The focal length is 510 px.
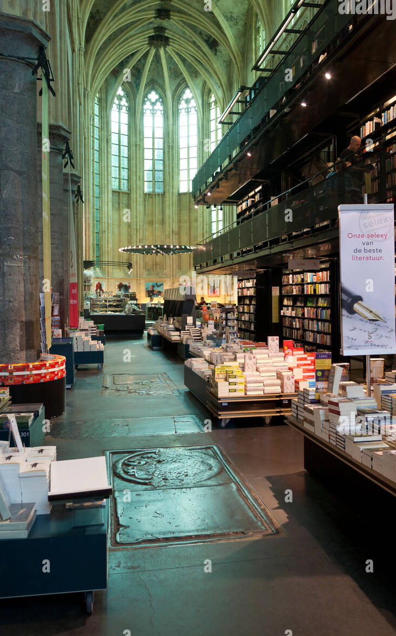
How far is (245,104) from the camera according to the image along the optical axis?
16829 mm

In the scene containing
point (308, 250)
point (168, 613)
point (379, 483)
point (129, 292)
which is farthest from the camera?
point (129, 292)

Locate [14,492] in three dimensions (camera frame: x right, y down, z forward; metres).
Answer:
(-1.01, 0.96, 2.82)

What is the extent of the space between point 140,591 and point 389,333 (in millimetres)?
2679

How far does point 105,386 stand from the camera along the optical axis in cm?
1024

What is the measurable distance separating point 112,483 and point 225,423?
229cm

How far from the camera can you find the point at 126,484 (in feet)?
15.2

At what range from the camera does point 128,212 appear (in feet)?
120

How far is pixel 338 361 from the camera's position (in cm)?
1078

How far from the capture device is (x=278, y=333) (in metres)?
15.0

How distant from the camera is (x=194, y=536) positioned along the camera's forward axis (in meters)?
3.56

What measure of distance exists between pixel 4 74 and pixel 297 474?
19.5ft

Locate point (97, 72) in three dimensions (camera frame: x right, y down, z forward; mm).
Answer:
(-6159, -15086, 31060)

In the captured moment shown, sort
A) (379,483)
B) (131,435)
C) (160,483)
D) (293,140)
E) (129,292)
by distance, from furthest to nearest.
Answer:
1. (129,292)
2. (293,140)
3. (131,435)
4. (160,483)
5. (379,483)

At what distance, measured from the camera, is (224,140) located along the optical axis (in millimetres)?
17170

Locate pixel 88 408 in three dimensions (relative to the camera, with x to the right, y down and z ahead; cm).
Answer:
(-174, 143, 813)

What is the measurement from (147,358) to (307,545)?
11585 mm

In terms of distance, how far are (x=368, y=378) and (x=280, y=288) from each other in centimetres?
1088

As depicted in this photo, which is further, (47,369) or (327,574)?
(47,369)

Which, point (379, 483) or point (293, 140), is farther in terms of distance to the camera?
point (293, 140)

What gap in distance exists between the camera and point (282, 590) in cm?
282

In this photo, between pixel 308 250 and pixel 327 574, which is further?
pixel 308 250

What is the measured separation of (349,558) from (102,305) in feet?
77.5
